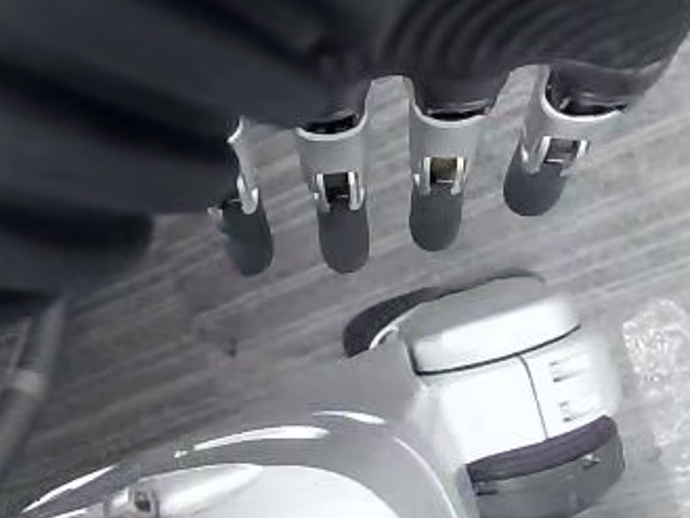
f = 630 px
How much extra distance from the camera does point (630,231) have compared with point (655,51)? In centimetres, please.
49.7 cm.

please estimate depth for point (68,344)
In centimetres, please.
Roughly 70.3 cm.

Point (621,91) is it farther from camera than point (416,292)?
no

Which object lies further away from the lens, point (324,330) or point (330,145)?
Point (324,330), it's more distant.

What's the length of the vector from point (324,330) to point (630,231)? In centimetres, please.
About 29.2 cm.

